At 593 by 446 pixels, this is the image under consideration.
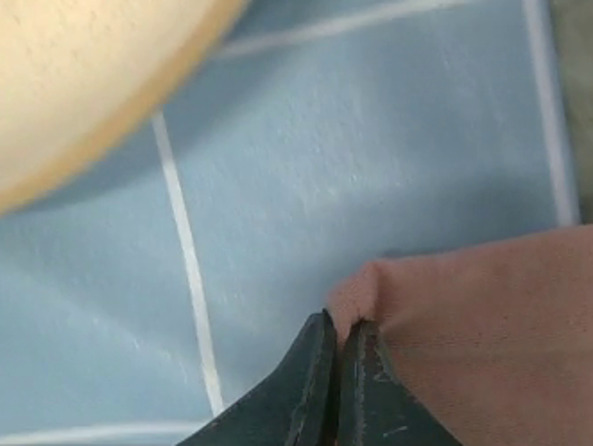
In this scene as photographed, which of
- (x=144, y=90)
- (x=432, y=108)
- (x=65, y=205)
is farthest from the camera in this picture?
(x=65, y=205)

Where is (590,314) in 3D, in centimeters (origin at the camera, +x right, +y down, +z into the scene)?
(6.1, 1.9, 13.8)

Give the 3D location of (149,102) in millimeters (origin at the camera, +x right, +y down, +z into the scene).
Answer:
(-24, -20, 121)

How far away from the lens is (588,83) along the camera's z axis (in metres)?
0.138

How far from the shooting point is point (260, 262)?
0.157 meters

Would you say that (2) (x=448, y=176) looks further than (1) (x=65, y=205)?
No

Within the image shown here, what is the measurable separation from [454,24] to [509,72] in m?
0.015

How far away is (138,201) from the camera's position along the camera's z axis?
162 mm

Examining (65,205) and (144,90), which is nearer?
(144,90)

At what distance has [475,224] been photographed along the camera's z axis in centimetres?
14.4

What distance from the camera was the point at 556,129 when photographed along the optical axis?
0.450 ft

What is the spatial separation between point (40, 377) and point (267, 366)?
0.056 metres

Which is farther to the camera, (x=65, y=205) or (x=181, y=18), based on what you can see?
(x=65, y=205)

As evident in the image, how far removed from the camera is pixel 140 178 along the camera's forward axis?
6.34 inches

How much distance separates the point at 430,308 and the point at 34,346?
94mm

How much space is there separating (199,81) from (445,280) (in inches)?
2.66

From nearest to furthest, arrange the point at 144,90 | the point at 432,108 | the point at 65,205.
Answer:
the point at 144,90 → the point at 432,108 → the point at 65,205

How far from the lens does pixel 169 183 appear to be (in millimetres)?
160

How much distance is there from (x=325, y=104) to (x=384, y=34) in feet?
0.061

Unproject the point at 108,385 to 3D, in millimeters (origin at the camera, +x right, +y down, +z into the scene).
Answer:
(-44, 39, 170)

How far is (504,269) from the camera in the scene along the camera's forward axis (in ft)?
0.466

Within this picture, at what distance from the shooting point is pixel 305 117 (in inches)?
5.91

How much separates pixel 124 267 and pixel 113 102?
5.1 centimetres
